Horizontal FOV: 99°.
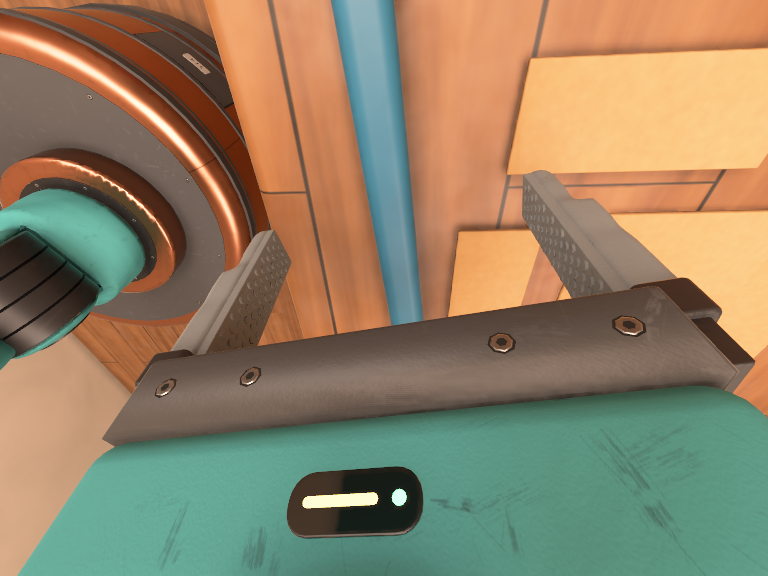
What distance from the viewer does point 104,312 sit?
74.5 cm

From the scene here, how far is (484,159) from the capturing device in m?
0.17

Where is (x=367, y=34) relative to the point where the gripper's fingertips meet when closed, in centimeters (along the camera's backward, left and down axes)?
(2.6, 1.1, -6.6)

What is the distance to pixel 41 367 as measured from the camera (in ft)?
4.43

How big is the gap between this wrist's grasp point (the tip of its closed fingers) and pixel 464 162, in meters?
0.06

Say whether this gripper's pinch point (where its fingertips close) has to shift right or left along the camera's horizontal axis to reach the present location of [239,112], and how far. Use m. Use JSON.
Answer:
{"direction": "left", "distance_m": 0.076}

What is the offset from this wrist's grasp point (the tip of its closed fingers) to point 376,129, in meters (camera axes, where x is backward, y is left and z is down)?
(0.005, 0.008, -0.040)

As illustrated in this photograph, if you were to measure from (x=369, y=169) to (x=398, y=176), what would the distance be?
1.4 centimetres

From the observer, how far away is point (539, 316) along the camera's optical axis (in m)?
0.06

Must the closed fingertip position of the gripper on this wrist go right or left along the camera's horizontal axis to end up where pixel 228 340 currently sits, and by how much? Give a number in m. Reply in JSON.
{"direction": "left", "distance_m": 0.057}

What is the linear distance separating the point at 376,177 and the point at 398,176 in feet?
0.04

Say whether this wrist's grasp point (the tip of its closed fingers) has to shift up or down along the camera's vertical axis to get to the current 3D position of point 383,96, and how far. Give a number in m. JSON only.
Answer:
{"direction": "up", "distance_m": 0.050}

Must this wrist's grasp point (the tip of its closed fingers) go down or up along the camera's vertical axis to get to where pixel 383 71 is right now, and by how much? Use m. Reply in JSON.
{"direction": "up", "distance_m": 0.057}

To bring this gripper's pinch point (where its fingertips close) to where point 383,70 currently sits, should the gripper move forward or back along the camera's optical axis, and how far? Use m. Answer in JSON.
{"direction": "back", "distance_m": 0.019}

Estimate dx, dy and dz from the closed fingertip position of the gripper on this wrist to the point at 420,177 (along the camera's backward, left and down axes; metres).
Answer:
(-0.027, -0.015, -0.030)

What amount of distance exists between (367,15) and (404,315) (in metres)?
0.16

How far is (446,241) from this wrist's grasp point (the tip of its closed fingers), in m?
0.06

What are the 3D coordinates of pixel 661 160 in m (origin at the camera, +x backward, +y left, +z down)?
(-0.162, -0.138, -0.063)

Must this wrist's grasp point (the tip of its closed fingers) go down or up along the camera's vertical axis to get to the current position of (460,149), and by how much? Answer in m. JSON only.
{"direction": "up", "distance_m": 0.041}

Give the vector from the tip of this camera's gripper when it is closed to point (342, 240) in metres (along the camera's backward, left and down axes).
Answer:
(-0.054, 0.031, 0.000)
